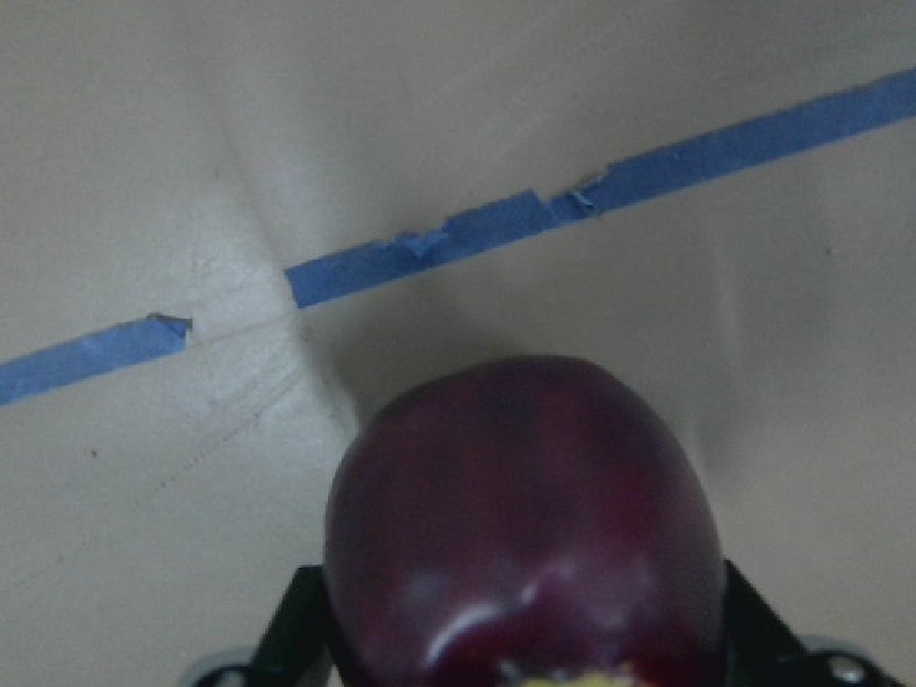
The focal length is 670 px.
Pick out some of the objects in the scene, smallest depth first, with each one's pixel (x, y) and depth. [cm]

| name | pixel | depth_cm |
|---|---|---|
| blue tape strip | [703, 158] | 14.1 |
| blue tape strip | [133, 342] | 15.6 |

